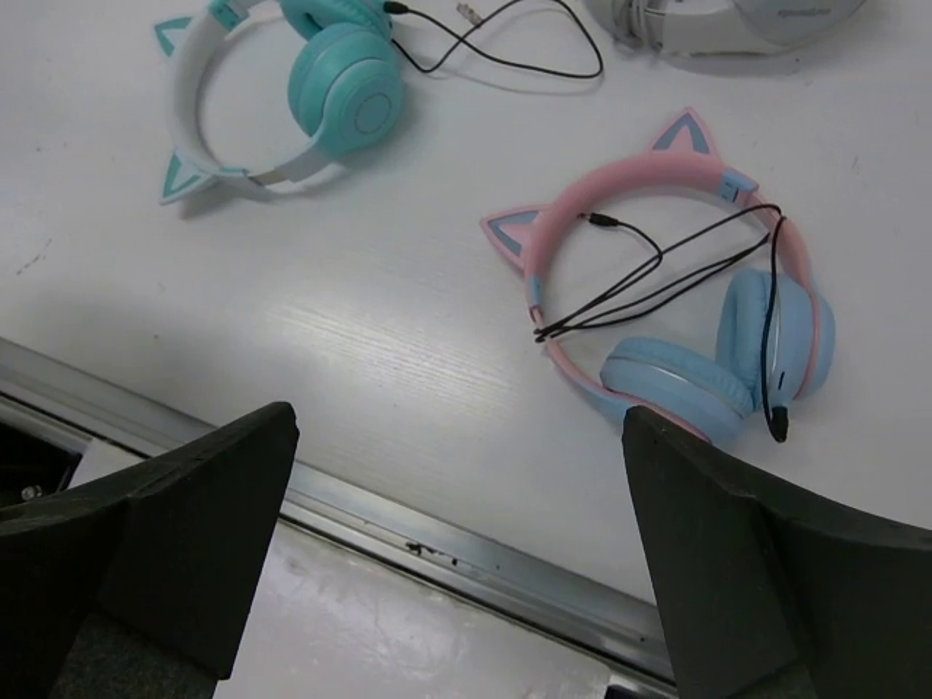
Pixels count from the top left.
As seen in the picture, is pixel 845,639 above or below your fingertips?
below
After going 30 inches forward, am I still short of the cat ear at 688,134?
no
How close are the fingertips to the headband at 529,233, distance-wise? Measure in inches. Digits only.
10.6
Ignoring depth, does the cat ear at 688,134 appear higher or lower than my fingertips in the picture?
higher
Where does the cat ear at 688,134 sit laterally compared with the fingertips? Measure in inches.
right by 5.9
